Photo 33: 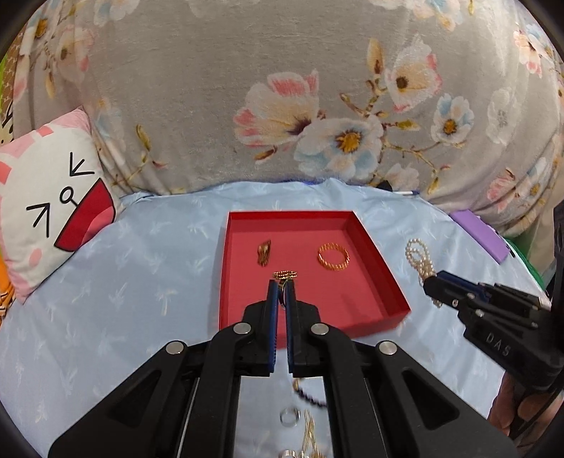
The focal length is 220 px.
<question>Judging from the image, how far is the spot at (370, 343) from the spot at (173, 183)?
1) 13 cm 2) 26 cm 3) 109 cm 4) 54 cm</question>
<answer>4) 54 cm</answer>
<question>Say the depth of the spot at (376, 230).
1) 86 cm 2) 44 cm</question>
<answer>2) 44 cm</answer>
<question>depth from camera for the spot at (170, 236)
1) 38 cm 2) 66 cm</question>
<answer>1) 38 cm</answer>
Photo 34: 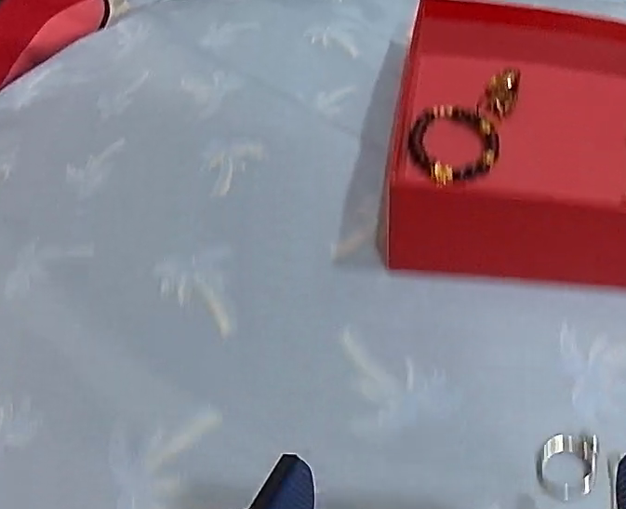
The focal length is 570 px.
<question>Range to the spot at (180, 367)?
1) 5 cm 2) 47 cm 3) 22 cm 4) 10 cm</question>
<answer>3) 22 cm</answer>
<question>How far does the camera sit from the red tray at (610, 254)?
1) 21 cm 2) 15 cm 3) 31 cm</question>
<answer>1) 21 cm</answer>
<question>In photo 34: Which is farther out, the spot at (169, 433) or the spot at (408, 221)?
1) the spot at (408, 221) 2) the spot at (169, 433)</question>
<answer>1) the spot at (408, 221)</answer>
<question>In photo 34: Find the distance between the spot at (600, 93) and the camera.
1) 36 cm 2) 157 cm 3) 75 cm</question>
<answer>1) 36 cm</answer>
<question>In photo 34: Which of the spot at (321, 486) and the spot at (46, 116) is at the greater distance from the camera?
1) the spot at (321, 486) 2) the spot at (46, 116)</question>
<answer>2) the spot at (46, 116)</answer>
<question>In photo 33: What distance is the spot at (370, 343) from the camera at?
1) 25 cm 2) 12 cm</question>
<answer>1) 25 cm</answer>
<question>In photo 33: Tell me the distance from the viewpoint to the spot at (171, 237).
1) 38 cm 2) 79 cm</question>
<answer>1) 38 cm</answer>
